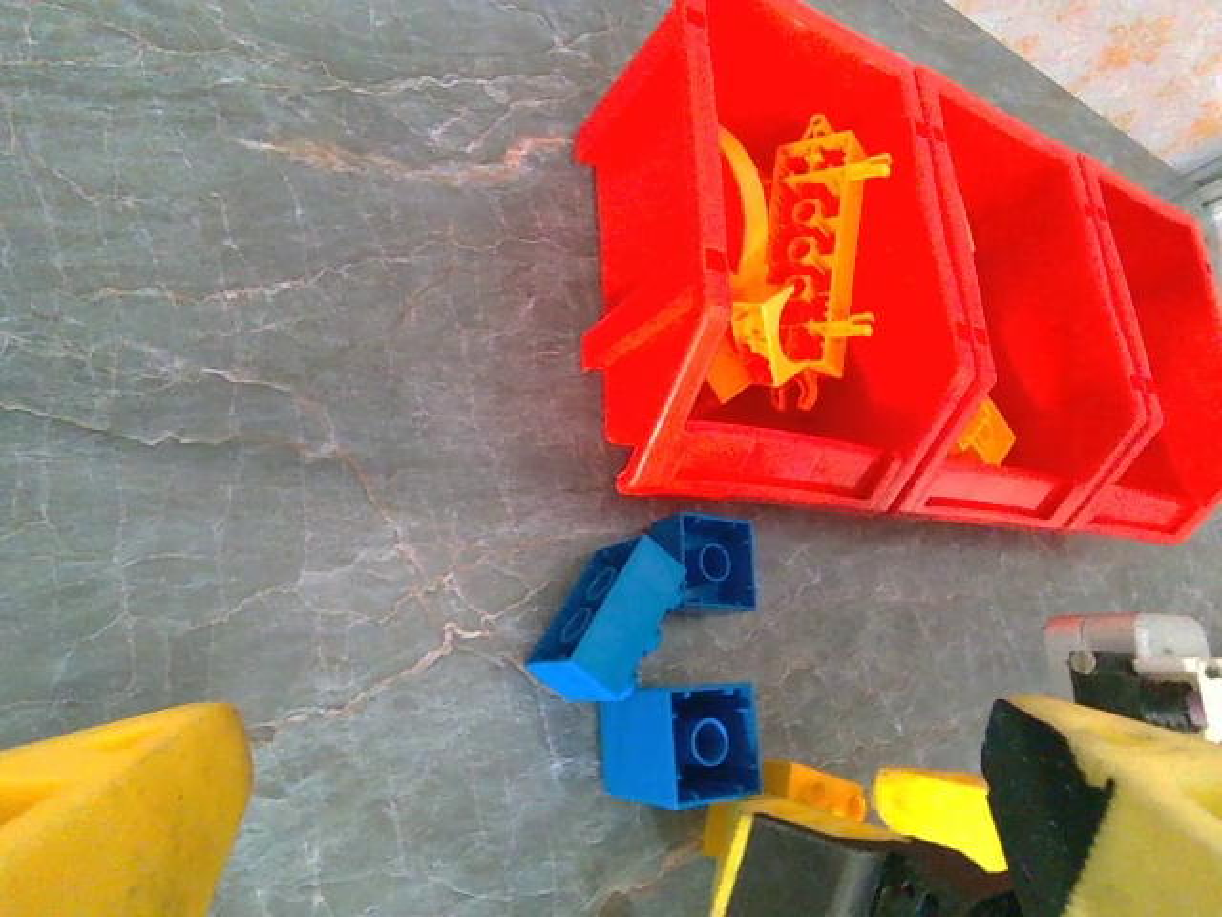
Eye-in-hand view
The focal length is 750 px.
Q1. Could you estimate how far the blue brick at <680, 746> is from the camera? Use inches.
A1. 8 inches

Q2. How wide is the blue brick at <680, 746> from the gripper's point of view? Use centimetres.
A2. 3 centimetres

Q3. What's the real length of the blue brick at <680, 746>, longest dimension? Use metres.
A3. 0.05 metres

